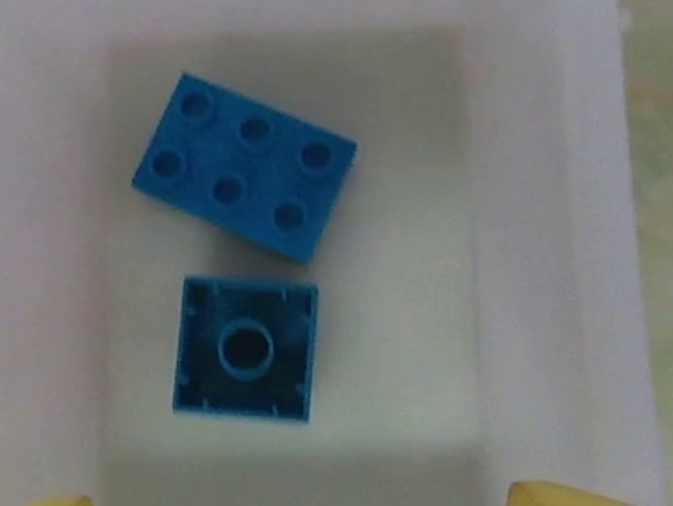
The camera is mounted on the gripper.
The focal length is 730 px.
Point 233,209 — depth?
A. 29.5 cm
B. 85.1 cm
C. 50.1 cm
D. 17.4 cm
D
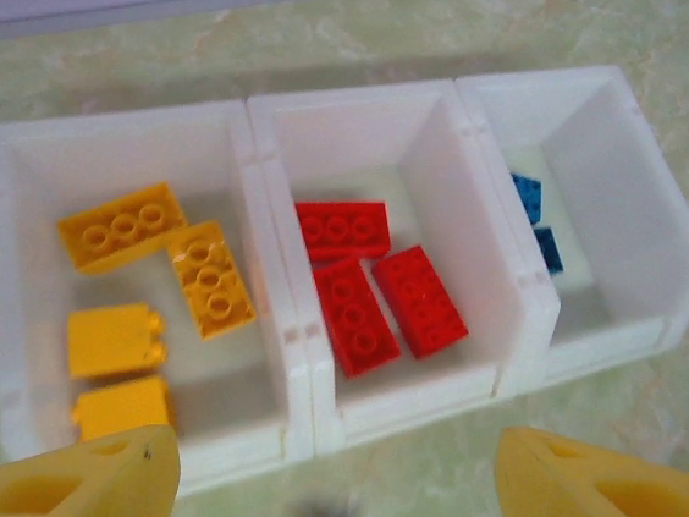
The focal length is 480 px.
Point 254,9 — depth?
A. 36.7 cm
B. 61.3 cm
A
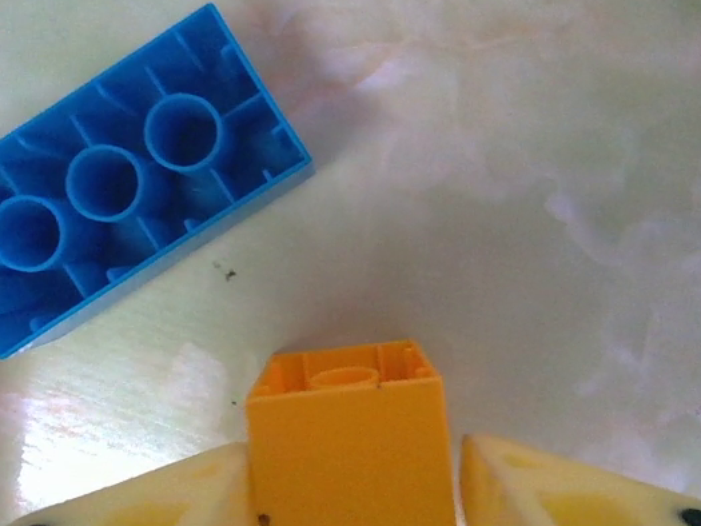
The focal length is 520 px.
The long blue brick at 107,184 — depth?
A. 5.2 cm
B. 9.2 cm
B
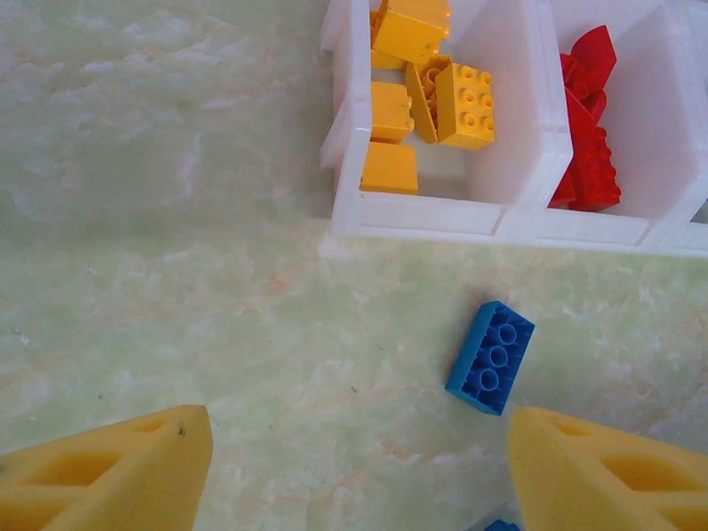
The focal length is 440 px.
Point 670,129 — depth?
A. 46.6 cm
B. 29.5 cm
B
